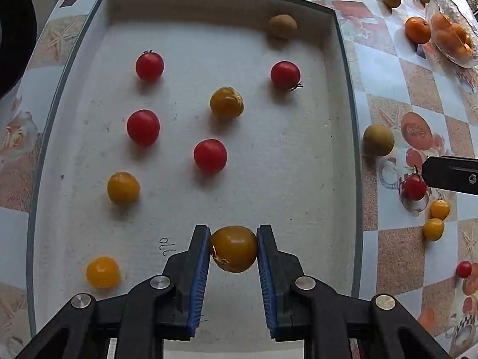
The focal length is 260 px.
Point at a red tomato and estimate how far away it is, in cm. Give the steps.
Location: (142, 123)
Endpoints: (143, 109), (143, 146)
Size in pixels = 146 − 109 = 37 px
Physical size ≈ 2.3 cm
Depth = focal length × physical size / size in pixels = 260 × 2.3 / 37 = 16.2 cm
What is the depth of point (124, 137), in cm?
17.4
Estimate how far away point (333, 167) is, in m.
0.193
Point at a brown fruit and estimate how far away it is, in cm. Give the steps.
Location: (232, 243)
Endpoints: (230, 225), (236, 272)
Size in pixels = √((236 − 230)² + (272 − 225)²) = 47 px
Physical size ≈ 2.1 cm
Depth = focal length × physical size / size in pixels = 260 × 2.1 / 47 = 11.6 cm
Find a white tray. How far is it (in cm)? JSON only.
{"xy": [291, 172], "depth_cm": 18.7}
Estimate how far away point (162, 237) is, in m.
0.162
